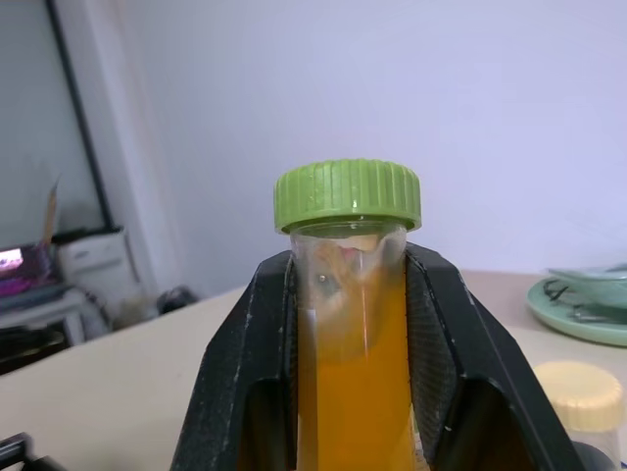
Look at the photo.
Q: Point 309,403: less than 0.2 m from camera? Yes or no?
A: Yes.
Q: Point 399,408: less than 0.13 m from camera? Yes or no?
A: Yes.
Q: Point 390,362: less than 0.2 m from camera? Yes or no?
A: Yes.
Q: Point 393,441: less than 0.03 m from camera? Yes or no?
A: No.
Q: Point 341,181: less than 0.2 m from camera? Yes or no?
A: Yes.
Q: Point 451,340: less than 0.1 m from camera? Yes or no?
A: Yes.
